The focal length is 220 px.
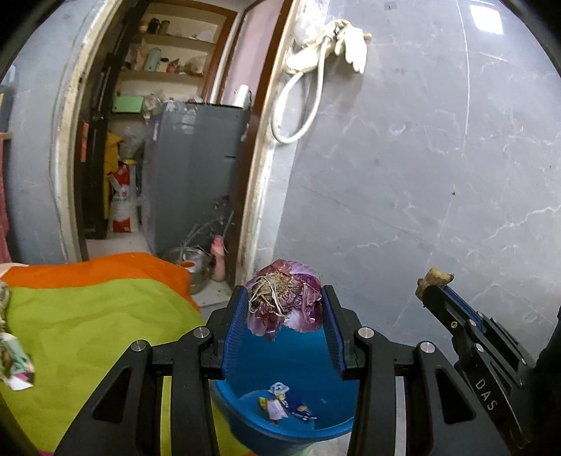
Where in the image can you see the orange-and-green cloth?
(88, 316)

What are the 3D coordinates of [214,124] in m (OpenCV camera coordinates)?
(-0.336, -0.559, 0.931)

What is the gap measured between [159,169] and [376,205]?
918mm

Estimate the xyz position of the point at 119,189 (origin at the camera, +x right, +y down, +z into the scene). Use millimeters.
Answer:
(-1107, -320, 1137)

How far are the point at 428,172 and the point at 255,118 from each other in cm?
65.3

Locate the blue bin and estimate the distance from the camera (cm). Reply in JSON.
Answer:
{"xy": [291, 396], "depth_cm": 42.7}

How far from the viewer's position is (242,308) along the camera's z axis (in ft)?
0.33

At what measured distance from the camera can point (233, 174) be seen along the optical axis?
3.658 feet

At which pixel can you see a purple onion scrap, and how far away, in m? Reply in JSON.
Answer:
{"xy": [286, 302], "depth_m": 0.102}

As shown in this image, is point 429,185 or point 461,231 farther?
point 429,185

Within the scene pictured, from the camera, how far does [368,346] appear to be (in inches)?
2.67

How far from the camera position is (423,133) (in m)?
0.43

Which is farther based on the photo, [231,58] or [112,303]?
[231,58]

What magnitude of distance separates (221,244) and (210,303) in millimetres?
294

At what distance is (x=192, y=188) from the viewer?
1002 millimetres

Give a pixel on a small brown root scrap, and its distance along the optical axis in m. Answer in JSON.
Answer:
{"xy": [434, 277], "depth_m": 0.129}

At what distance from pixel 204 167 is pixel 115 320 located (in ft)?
3.21

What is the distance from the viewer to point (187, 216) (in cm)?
103.7

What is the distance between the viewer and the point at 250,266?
95.0 centimetres

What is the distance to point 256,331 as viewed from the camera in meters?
0.10

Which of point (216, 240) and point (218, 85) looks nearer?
point (216, 240)
